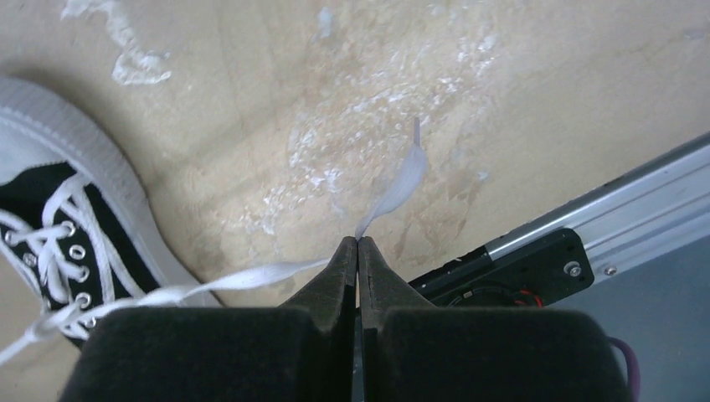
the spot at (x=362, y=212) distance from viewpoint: 27.6 centimeters.
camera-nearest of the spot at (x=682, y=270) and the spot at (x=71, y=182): The spot at (x=71, y=182).
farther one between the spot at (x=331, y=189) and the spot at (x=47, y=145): The spot at (x=331, y=189).
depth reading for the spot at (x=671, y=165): 27.2 centimeters.
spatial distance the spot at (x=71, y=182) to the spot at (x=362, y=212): 18.1 centimeters.
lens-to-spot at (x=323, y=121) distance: 23.7 centimeters.
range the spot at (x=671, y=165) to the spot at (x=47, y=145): 41.1 centimeters.
